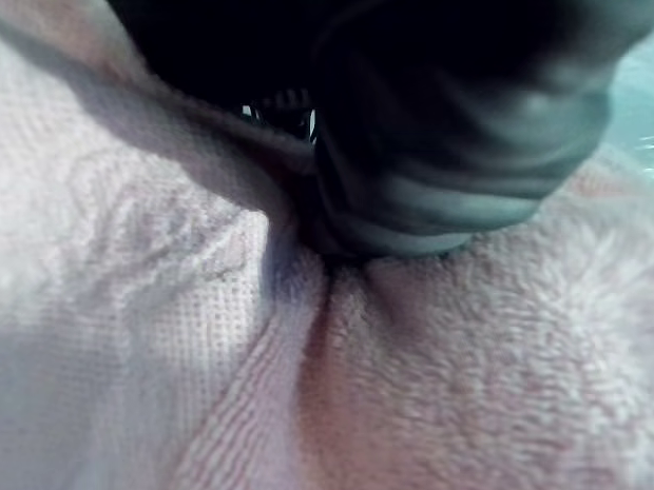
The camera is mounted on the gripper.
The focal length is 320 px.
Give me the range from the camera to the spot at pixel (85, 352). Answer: About 7.2 centimeters
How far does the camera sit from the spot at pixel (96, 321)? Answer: About 7.4 centimeters
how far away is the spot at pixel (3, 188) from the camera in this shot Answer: About 7.0 centimeters
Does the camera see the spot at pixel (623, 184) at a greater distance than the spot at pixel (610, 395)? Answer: Yep
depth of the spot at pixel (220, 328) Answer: About 7.0 centimeters
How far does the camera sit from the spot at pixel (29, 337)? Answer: About 7.0 centimeters
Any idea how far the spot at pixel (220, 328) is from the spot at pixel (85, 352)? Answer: About 3.1 centimeters
